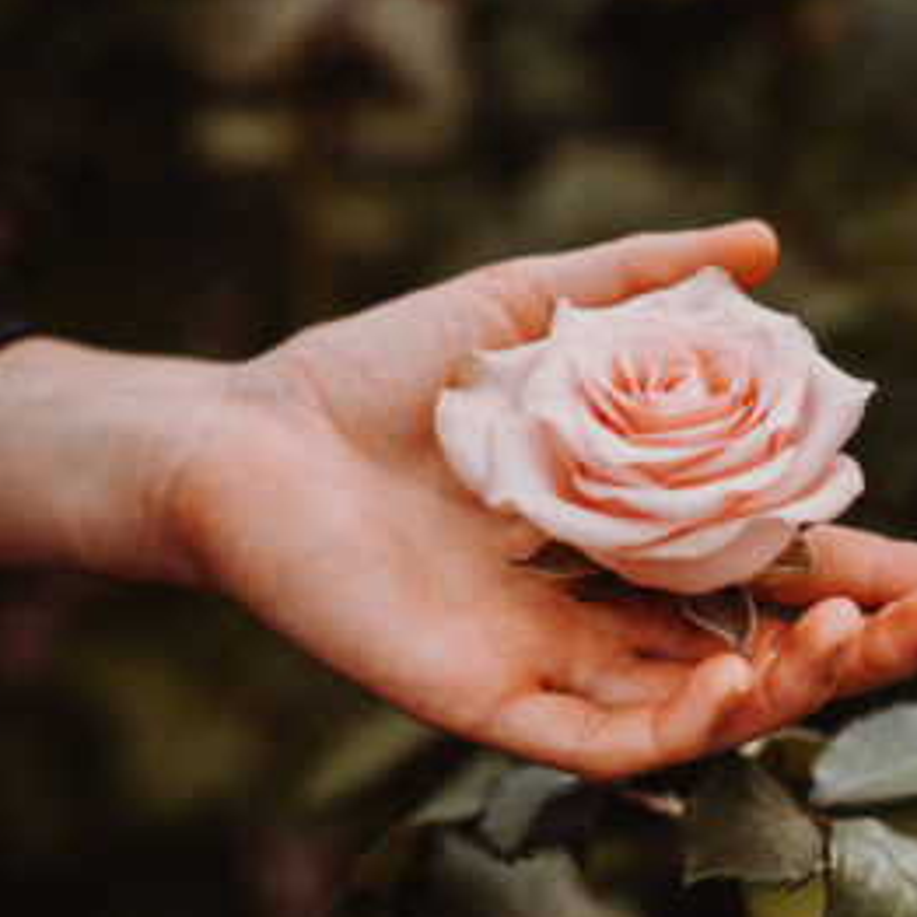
depth of the surface at (684, 337)
Answer: 18.9 inches
Find the depth of the pink rose at (663, 432).
Answer: 18.1 inches
What's the camera depth reading for the surface at (519, 652)?
Answer: 19.8 inches
In this picture, how far from the camera is the surface at (246, 551)?
Answer: 20.8 inches
At what distance from the camera does the surface at (344, 547) appear?
Answer: 20.4 inches
